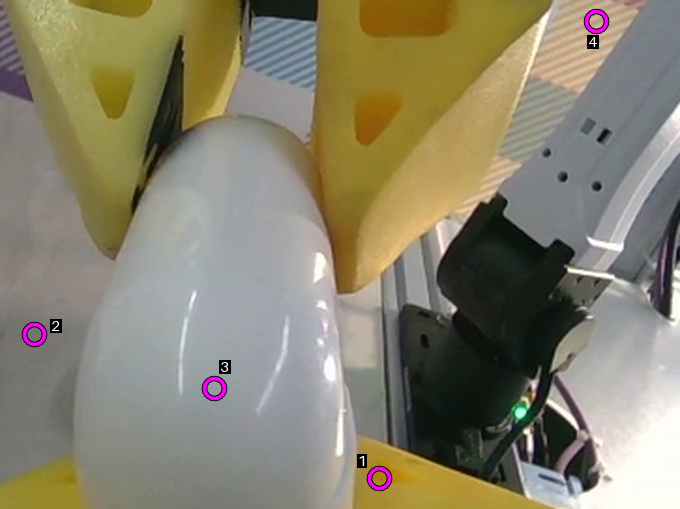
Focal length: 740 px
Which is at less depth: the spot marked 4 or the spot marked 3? spot marked 3
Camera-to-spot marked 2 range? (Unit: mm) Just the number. 427
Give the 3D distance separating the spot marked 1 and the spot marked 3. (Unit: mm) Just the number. 31
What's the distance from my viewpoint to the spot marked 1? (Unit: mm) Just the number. 79
